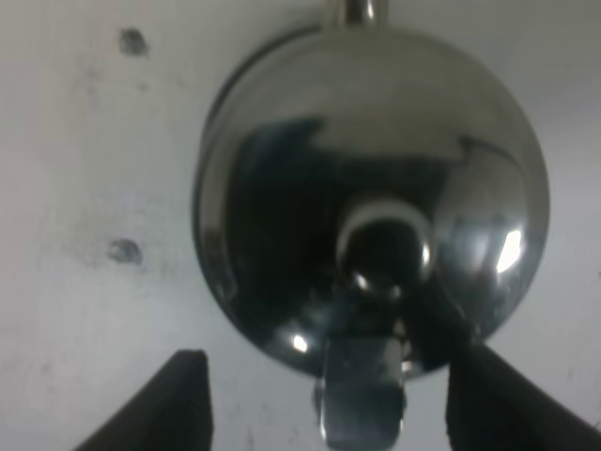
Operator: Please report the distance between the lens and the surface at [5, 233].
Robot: About 21.7 centimetres.
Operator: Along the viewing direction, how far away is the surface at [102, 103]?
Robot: About 20.8 centimetres.
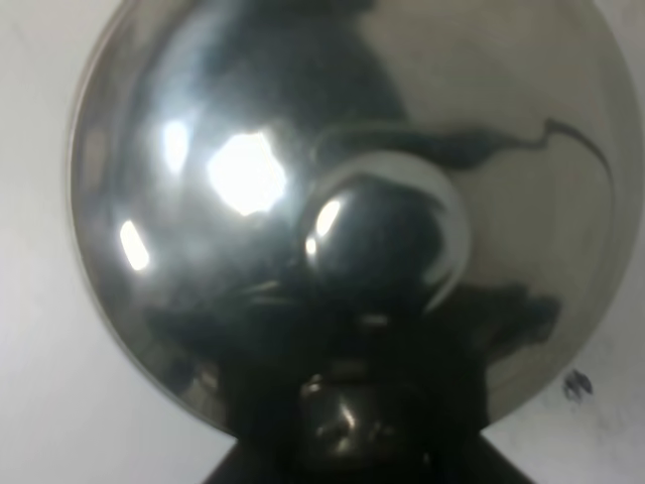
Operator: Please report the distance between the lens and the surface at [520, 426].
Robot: About 22.9 centimetres.
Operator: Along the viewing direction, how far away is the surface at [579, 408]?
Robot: About 22.9 centimetres.
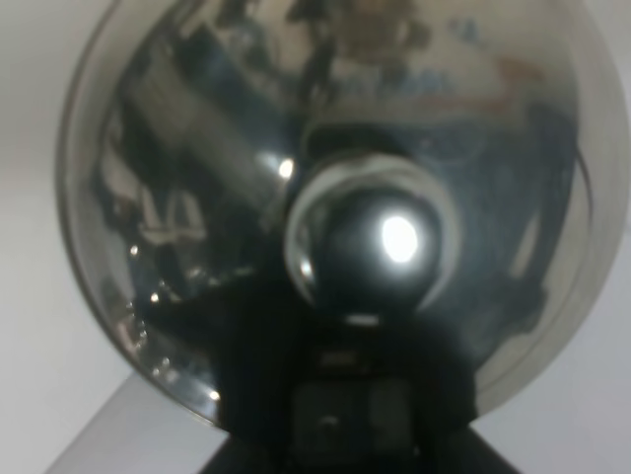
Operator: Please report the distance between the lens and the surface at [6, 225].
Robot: About 25.7 centimetres.
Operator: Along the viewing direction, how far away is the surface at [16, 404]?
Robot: About 35.6 centimetres.
